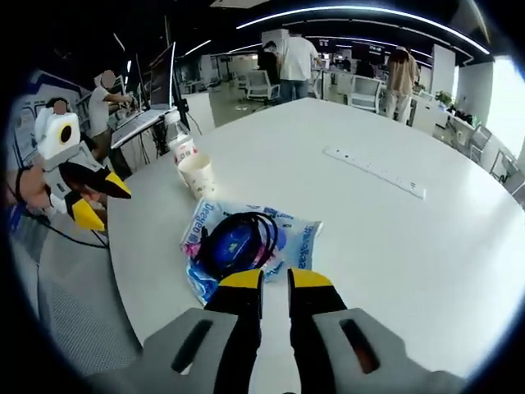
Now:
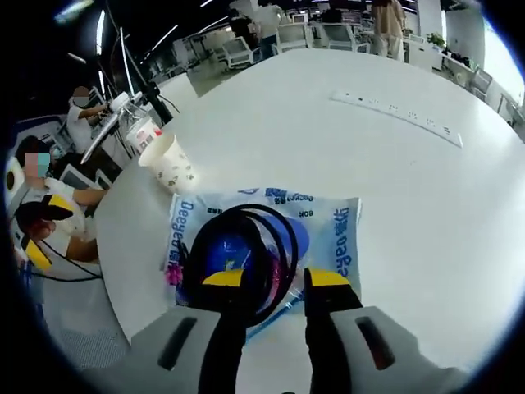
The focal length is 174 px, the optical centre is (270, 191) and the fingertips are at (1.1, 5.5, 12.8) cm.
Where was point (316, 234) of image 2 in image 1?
[290, 239]
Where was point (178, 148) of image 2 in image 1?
[210, 166]
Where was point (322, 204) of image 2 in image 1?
[298, 222]
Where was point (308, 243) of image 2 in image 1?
[284, 243]
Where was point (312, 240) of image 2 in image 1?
[287, 242]
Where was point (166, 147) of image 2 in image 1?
[200, 163]
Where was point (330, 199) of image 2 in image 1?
[304, 219]
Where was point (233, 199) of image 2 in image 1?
[241, 208]
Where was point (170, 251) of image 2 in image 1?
[190, 234]
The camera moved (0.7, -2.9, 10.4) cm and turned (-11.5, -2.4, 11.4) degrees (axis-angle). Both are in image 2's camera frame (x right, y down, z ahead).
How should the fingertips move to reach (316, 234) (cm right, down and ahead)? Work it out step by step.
Same point in image 1: (290, 239)
Lens distortion: small
With the camera's turn undone = (290, 239) rotated by (11.5, 2.4, -11.4) degrees = (302, 198)
Parallax in y = 198 - 234 = -36 px
Pixels from centre = 198 - 191 = 7 px
Depth = (focal length · move down - pixels from centre · move ahead) / parallax = (174 · (-2.9) - 7 · 10.4) / (-36) = (-504.6 - 72.8) / (-36) = -577.4 / (-36) = 16.0 cm
Right of the camera ≈ 4.4 cm
Down from the camera ≈ 4.1 cm
From the fingertips = (right, down, depth) - fingertips = (4.4, 4.1, 16.0) - (1.1, 5.5, 12.8) = (3.3, -1.4, 3.2) cm
Is that point where the fingertips would close? no
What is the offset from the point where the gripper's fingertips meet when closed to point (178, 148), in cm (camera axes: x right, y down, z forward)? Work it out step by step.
Same point in image 1: (210, 166)
Lens distortion: too large to triangulate
Estimated depth ≈ 19.3 cm
Right of the camera ≈ -11.7 cm
Down from the camera ≈ -5.5 cm
From the fingertips = (right, down, depth) - fingertips = (-11.7, -5.5, 19.3) - (1.1, 5.5, 12.8) = (-12.8, -11.0, 6.5) cm
Is that point where the fingertips would close? no
